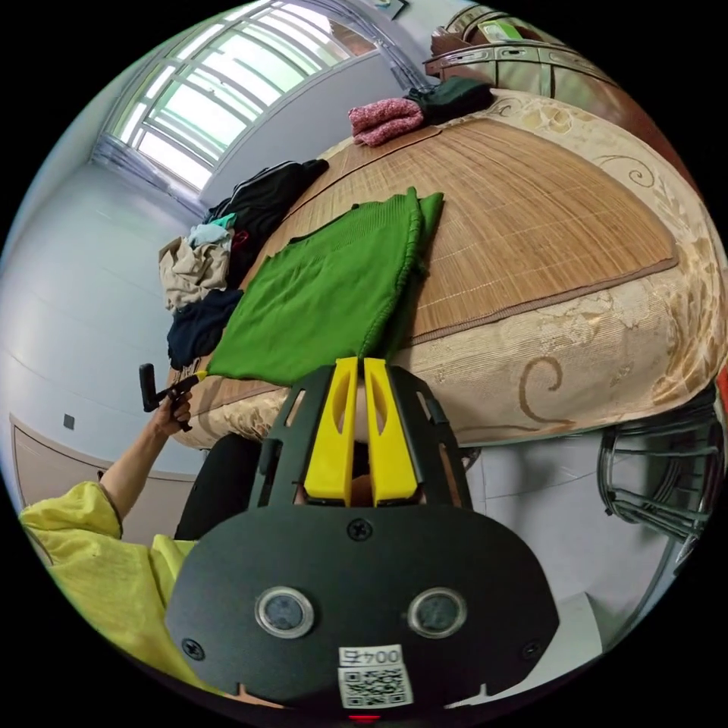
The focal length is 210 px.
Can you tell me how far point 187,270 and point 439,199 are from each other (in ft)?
2.728

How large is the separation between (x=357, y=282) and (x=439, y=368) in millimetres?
147

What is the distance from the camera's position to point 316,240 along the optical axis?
0.379 metres

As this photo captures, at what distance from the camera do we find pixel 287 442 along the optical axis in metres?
0.072

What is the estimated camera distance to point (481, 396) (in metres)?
0.174

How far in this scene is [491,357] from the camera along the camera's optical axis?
16.3 centimetres

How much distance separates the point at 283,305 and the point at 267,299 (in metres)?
0.079

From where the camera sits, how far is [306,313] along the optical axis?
289 millimetres

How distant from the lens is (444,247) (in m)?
0.224

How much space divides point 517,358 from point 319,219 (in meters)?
0.547

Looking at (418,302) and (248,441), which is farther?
(248,441)

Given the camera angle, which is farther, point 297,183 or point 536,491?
point 297,183

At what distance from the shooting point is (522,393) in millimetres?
158

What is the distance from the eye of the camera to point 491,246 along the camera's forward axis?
0.619 feet

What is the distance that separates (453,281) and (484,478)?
565mm

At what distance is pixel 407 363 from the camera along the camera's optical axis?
0.203 m

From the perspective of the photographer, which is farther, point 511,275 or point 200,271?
point 200,271

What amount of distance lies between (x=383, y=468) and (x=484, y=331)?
0.526 ft

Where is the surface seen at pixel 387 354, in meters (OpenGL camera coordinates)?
(0.023, 0.014, -0.202)

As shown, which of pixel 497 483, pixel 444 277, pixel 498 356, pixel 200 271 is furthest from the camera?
pixel 200 271

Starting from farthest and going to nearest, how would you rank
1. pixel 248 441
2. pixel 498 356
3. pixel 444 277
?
pixel 248 441 → pixel 444 277 → pixel 498 356

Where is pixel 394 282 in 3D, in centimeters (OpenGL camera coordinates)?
(3.2, 9.1, -21.0)

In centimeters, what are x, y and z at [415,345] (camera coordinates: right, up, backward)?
(5.1, 2.3, -20.3)
